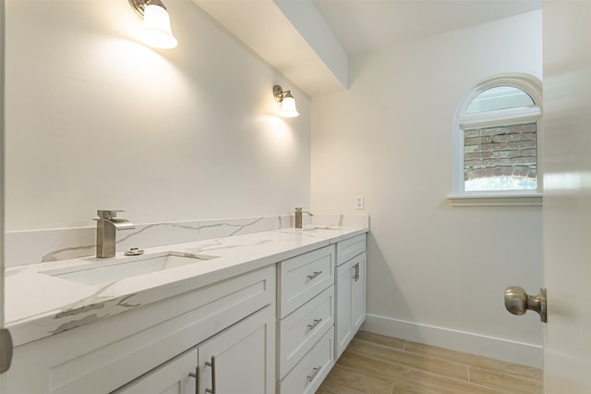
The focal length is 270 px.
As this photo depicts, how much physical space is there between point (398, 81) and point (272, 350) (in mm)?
2160

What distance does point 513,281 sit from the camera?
1875 millimetres

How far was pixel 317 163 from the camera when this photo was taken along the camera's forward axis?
8.39 ft

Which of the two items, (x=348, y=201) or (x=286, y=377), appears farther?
(x=348, y=201)

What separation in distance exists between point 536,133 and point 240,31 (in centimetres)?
207

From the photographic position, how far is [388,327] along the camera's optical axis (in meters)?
2.21

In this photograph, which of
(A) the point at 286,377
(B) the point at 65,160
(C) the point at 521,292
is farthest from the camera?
(A) the point at 286,377

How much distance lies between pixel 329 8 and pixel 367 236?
172 cm

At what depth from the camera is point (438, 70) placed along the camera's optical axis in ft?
6.96

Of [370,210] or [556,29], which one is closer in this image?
[556,29]

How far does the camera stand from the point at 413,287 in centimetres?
216

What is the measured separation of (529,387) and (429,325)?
0.61 m

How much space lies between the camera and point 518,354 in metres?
1.84

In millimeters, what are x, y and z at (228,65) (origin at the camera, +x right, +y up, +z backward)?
(-391, 768, -1599)

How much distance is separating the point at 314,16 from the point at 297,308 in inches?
71.2

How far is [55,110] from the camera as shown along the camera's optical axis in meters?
0.88

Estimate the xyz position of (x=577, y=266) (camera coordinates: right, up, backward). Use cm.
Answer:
(35, -9, -34)

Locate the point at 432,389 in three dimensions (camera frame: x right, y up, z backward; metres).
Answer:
(0.79, -1.11, -1.58)

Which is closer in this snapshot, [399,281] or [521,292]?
[521,292]

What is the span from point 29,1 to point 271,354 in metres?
1.38

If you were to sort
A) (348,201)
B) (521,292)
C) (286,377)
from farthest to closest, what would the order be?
(348,201) > (286,377) > (521,292)

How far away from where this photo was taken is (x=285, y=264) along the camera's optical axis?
1102mm

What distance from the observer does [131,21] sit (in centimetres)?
109
